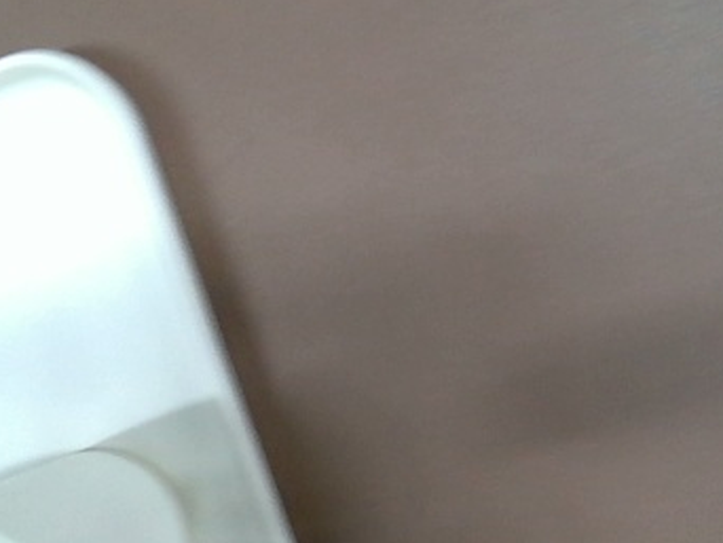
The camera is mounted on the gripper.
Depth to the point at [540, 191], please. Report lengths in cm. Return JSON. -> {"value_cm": 23.5}
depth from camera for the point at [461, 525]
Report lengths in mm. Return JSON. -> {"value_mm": 251}
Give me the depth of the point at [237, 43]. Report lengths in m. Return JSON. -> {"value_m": 0.247}
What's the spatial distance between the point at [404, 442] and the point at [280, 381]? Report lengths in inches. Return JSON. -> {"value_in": 1.7}
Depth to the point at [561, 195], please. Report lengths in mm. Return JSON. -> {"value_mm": 234}
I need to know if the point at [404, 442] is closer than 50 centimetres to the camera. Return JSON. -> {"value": true}
